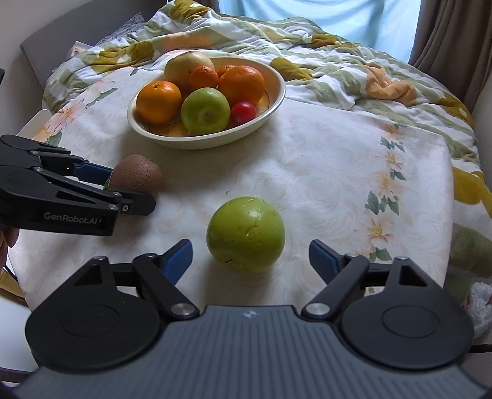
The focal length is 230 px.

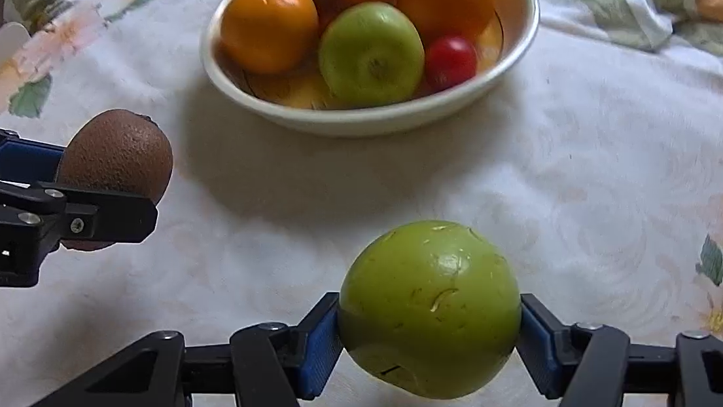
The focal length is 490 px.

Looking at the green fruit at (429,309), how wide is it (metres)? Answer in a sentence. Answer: The green fruit at (429,309) measures 0.047 meters across.
